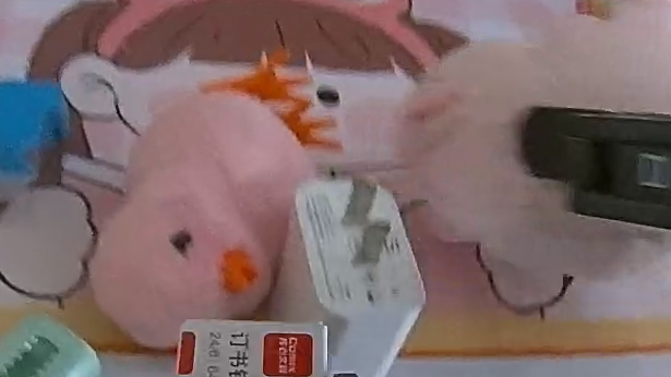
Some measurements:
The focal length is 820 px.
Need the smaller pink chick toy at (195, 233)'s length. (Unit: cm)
around 7.3cm

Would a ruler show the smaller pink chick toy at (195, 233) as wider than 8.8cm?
No

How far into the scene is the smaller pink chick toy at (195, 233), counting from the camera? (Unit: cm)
Roughly 20.4cm from the viewpoint.

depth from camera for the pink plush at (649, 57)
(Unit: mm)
Looks like 191mm.

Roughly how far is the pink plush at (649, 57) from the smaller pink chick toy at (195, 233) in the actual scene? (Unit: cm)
Roughly 12.6cm.

